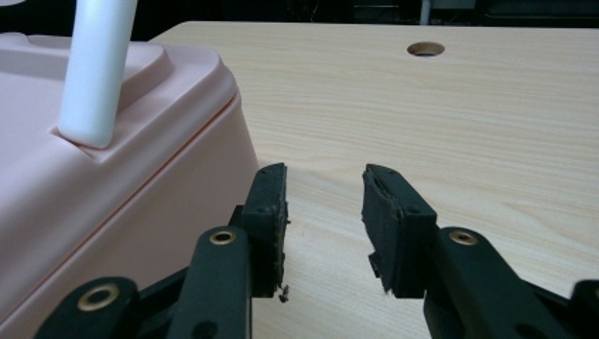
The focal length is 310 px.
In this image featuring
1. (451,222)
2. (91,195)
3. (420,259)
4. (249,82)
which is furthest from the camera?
(249,82)

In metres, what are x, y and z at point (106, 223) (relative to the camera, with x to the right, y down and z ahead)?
(-0.067, 0.019, 0.106)

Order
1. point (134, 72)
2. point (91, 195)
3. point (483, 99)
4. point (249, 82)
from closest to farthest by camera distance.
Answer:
point (91, 195) → point (134, 72) → point (483, 99) → point (249, 82)

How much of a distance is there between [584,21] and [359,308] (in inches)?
48.48

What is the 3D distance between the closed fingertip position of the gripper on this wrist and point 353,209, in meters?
0.15

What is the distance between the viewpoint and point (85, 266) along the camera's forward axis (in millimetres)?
102

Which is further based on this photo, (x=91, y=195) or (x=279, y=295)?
(x=279, y=295)

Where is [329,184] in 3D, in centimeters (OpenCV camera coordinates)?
(2.8, 1.4, 27.5)

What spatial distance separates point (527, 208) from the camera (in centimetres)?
22.8

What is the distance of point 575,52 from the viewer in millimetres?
368

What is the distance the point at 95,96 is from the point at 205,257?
0.257ft

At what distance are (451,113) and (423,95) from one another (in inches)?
1.76

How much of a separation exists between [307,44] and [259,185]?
0.47m

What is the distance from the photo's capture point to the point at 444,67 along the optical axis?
0.39 metres

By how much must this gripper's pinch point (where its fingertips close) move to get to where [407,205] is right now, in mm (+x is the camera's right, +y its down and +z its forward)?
(18, 3, -36)

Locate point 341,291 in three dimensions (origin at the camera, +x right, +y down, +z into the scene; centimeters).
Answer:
(2.8, 8.2, 20.5)

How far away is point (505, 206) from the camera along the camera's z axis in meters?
0.23

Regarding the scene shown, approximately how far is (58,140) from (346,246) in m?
0.18

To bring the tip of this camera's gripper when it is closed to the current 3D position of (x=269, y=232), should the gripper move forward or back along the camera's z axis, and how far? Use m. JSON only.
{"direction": "back", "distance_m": 0.038}

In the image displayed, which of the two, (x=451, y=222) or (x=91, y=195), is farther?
(x=451, y=222)

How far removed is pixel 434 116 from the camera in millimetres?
323

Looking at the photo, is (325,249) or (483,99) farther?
(483,99)

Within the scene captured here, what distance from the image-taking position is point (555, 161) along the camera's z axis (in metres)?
0.25

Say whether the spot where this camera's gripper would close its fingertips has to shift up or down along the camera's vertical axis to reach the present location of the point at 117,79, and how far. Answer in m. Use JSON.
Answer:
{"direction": "up", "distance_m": 0.038}

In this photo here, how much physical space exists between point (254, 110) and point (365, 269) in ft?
0.80

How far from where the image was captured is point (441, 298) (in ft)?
0.22

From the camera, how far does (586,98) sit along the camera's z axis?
30.6 cm
